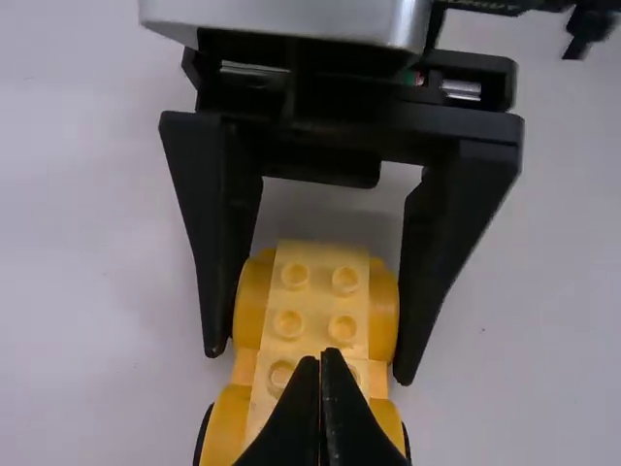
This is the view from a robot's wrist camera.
Estimate the distance between the camera and the car located at column 316, row 320. Measure in centimetres. Format: JSON

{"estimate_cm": 11}

How much further from the camera does the point at column 466, row 128 appear to be than the point at column 304, row 30 (centimetres)? Format: JSON

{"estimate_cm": 3}

Checking: how far is the point at column 262, row 328 from my camera right now (centimetres)? Format: JSON

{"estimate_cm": 12}

Depth to the point at column 338, row 77, please. Measure in centimetres. Format: JSON

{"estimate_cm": 10}

How far from the camera would you say the point at column 535, row 217 is (centimetres)? Format: JSON

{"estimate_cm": 19}

What's the distance to the point at column 181, row 234 from the camera position (centimetres)? Format: JSON

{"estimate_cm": 18}

the depth at the point at column 97, row 70 (centimetres)? Format: JSON

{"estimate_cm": 24}

